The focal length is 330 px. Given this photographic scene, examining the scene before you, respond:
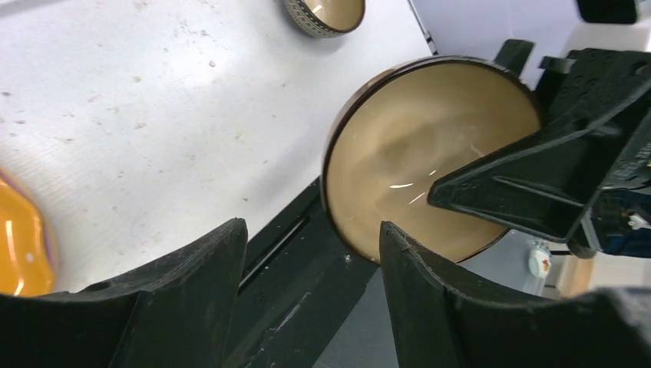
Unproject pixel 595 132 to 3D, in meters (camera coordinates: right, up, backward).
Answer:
(0.132, 0.027, -0.160)

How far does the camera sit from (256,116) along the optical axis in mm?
382

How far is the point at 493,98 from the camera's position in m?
0.177

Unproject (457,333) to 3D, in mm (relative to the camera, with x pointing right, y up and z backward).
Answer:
(25, -27, -61)

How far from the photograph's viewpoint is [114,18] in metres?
0.302

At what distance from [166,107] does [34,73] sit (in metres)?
0.100

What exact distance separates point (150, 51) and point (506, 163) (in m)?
0.323

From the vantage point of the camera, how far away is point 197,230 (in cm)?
33.0

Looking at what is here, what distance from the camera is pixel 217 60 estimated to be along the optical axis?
35.9cm

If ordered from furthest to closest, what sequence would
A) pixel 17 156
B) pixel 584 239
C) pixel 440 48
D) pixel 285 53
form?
pixel 584 239, pixel 440 48, pixel 285 53, pixel 17 156

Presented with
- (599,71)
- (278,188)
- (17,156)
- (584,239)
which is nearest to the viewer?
(599,71)

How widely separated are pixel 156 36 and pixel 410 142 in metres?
0.276

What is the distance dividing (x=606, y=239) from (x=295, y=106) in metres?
1.359

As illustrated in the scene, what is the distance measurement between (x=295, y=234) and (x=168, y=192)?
151 mm

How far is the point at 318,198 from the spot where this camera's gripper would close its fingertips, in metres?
0.282

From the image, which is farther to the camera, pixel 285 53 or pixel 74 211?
pixel 285 53

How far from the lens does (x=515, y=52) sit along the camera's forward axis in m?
0.226

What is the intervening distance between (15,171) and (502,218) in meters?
0.344

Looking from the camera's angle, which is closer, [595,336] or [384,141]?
[595,336]

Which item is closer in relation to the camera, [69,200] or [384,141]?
[384,141]

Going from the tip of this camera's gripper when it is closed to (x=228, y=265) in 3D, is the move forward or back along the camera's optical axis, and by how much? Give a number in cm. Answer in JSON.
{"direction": "back", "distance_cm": 2.8}

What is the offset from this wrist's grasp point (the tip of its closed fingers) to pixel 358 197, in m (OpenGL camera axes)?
(0.026, 0.011, -0.054)

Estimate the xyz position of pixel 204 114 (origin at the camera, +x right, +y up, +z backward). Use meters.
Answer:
(-0.124, 0.077, -0.345)

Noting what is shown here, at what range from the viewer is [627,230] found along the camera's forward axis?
1145mm

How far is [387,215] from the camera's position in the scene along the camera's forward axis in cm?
21.3

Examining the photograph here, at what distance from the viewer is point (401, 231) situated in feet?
0.412

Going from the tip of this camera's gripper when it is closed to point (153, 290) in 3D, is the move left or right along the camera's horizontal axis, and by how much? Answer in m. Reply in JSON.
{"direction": "left", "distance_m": 0.031}
